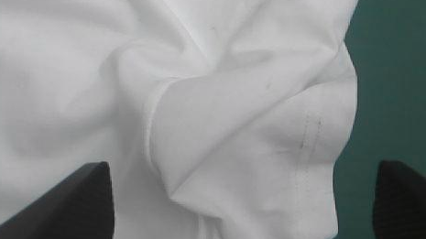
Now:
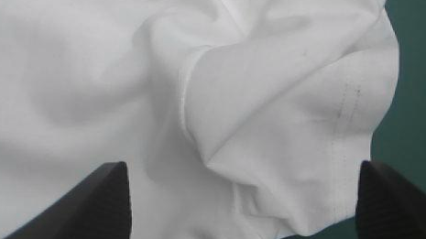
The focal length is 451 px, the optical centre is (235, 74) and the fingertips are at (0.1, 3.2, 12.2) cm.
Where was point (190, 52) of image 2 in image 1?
[156, 84]
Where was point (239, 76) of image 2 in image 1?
[204, 108]
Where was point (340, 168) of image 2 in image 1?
[303, 198]
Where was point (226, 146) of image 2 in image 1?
[191, 178]
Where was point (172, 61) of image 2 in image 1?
[138, 93]
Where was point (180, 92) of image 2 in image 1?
[146, 124]
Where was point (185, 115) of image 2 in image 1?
[150, 147]
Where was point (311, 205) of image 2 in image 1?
[275, 235]
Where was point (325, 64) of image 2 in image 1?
[288, 97]
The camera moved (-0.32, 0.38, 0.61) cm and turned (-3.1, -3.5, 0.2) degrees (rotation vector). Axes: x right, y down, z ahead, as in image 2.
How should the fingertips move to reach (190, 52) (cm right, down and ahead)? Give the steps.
Match in image 1: (156, 84)
Lens distortion: small
With the camera's turn undone = (156, 84) rotated by (3.1, 3.5, -0.2) degrees = (184, 60)
Disparity in y = 60 − 52 = 8 px, too small to triangulate
Depth ≈ 22.0 cm
Right of the camera = (x − centre x) × depth ÷ focal length = (190 − 235) × 22.0 ÷ 451 = -2.2 cm
Down from the camera = (y − centre y) × depth ÷ focal length = (52 − 74) × 22.0 ÷ 451 = -1.1 cm
From the fingertips = (right, down, depth) − fingertips = (-2.2, -1.1, 22.0) − (0.1, 3.2, 12.2) = (-2.3, -4.3, 9.8) cm
Would the fingertips close on that exact spot? no
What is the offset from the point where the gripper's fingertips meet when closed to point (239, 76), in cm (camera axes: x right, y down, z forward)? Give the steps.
Match in image 1: (204, 108)
Lens distortion: small
With the camera's turn undone = (204, 108) rotated by (3.1, 3.5, -0.2) degrees = (232, 84)
Disparity in y = 84 − 76 = 8 px, too small to triangulate
Depth ≈ 20.4 cm
Right of the camera = (x − centre x) × depth ÷ focal length = (239 − 235) × 20.4 ÷ 451 = 0.2 cm
Down from the camera = (y − centre y) × depth ÷ focal length = (76 − 74) × 20.4 ÷ 451 = 0.1 cm
From the fingertips = (right, down, depth) − fingertips = (0.2, 0.1, 20.4) − (0.1, 3.2, 12.2) = (0.1, -3.1, 8.2) cm
Would the fingertips close on that exact spot? no
